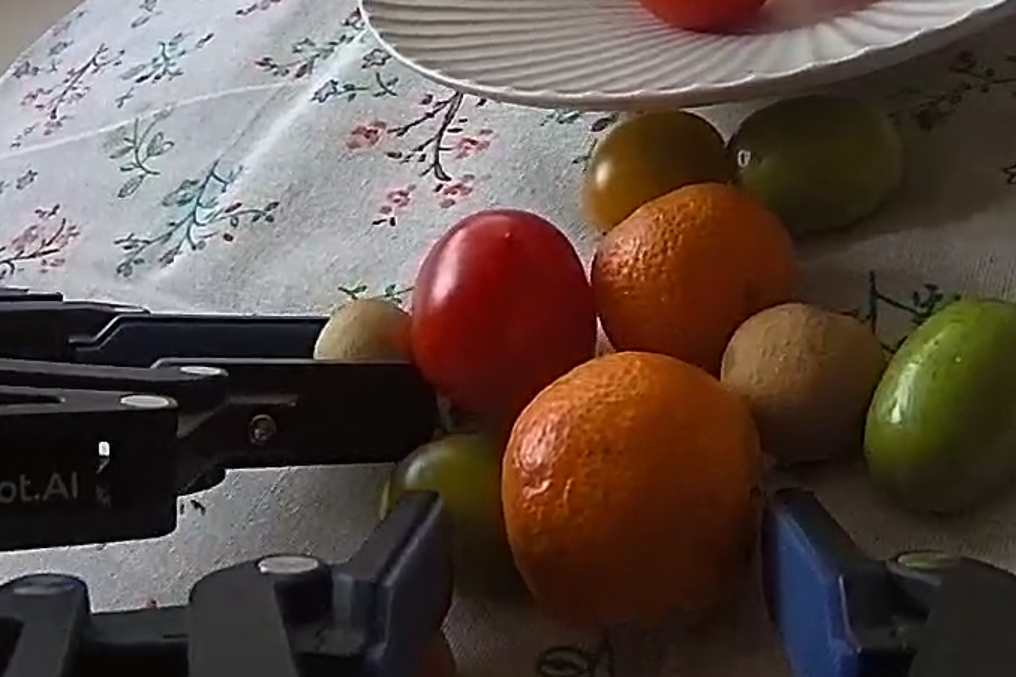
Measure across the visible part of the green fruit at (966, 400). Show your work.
Actual size ≈ 3.5 cm
Opposite edges: (911, 511), (1015, 303)
Size in pixels = √((1015 - 911)² + (511 - 303)²) = 233 px
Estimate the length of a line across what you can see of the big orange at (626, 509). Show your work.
Actual size ≈ 4.1 cm
Opposite edges: (611, 631), (646, 352)
Size in pixels = √((646 - 611)² + (631 - 352)²) = 281 px
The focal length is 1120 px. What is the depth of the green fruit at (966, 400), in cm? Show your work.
Distance = focal length × actual size / size in pixels = 1120 × 3.5 / 233 = 16.8 cm
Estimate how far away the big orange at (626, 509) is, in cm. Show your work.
Distance = focal length × actual size / size in pixels = 1120 × 4.1 / 281 = 16.3 cm
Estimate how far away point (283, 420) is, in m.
0.166
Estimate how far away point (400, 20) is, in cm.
25.9
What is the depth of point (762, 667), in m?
0.156
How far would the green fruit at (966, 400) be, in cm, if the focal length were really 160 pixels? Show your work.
Distance = focal length × actual size / size in pixels = 160 × 3.5 / 233 = 2.4 cm
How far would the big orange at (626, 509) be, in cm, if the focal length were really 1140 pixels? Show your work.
Distance = focal length × actual size / size in pixels = 1140 × 4.1 / 281 = 16.6 cm
